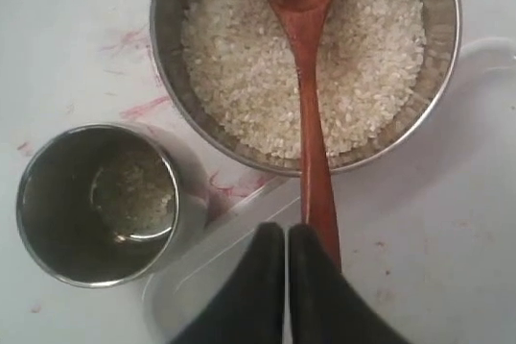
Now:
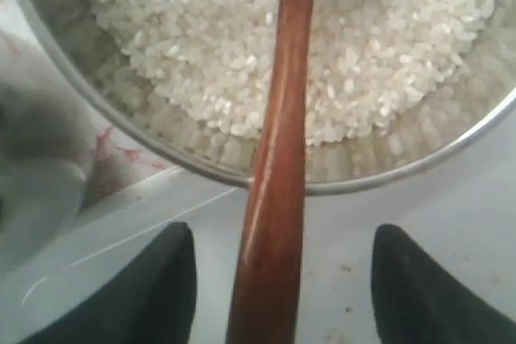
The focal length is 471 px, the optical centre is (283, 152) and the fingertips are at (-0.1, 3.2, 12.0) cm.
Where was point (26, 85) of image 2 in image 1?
[171, 152]
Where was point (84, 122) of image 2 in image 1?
[202, 172]
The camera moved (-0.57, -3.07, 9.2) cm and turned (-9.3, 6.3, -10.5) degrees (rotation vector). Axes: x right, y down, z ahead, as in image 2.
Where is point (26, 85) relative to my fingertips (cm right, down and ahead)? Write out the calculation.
Match in image 1: (171, 152)
Lens distortion: small
Without the rotation = (171, 152) rotated by (9.3, -6.3, 10.5) degrees = (122, 47)
Disparity in x = 122 − 26 = 96 px
Pixels from centre = 122 − 283 = -161 px
Depth = (focal length × move right − pixels from centre × move ahead) / disparity = (471 × (-0.57) − (-161) × 9.2) / 96 = (-268.47 − (-1481.2)) / 96 = 1212.73 / 96 = 12.6 cm
Right of the camera = (x − centre x) × depth / focal length = (26 − 283) × 12.6 / 471 = -6.9 cm
Down from the camera = (y − centre y) × depth / focal length = (85 − 152) × 12.6 / 471 = -1.8 cm
From the fingertips = (right, down, depth) − fingertips = (-6.9, -1.8, 12.6) − (-0.1, 3.2, 12.0) = (-6.8, -5.0, 0.6) cm
Between the fingers? no
